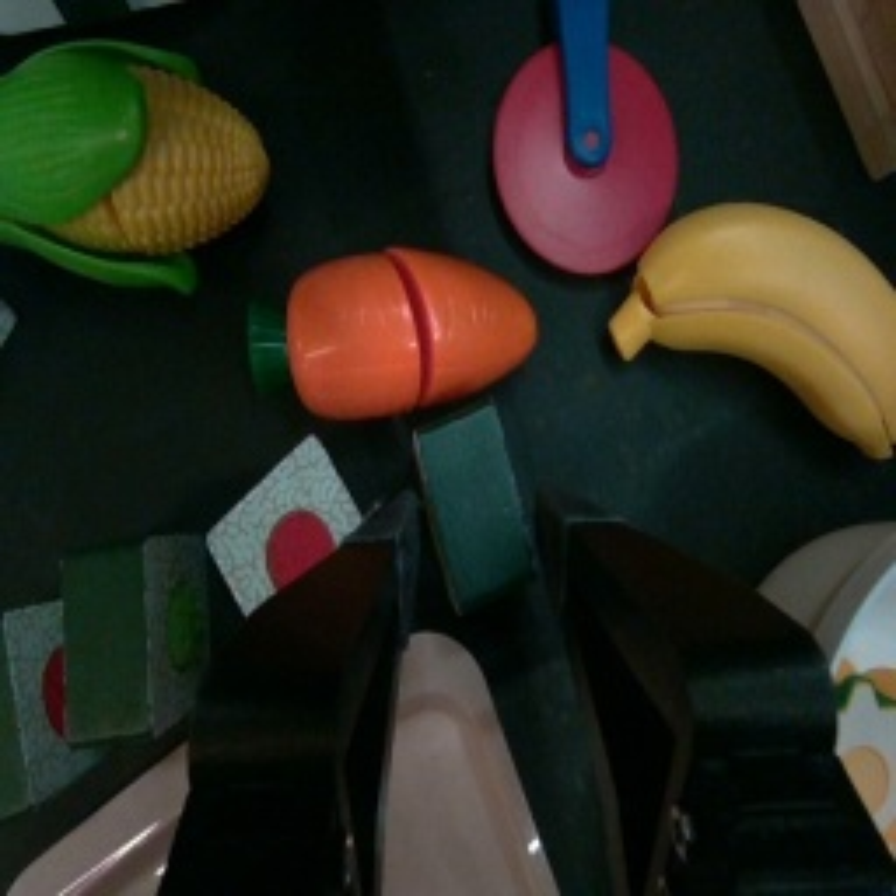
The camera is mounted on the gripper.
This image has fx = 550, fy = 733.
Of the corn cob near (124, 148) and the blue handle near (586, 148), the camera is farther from the blue handle.
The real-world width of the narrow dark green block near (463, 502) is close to 2.1 centimeters.
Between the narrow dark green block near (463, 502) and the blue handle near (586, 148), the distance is 8.5 centimeters.
